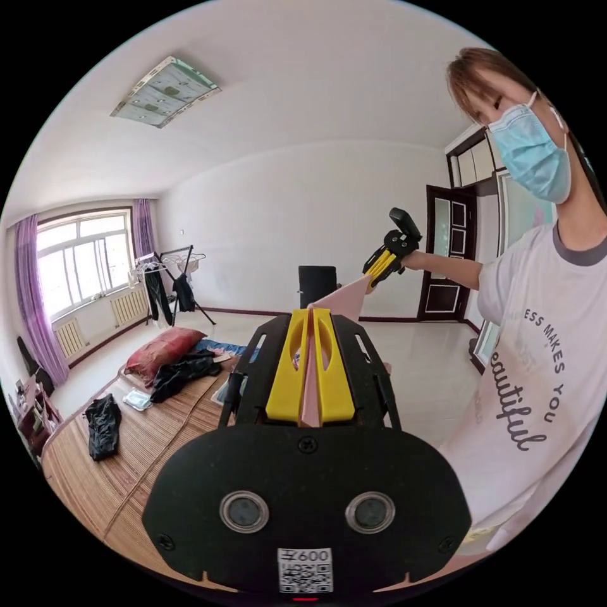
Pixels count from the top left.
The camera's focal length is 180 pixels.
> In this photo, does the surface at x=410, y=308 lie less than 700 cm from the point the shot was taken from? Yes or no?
Yes.
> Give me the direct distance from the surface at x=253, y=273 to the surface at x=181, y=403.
2.825 m.
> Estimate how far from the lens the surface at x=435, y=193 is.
2.271 m.
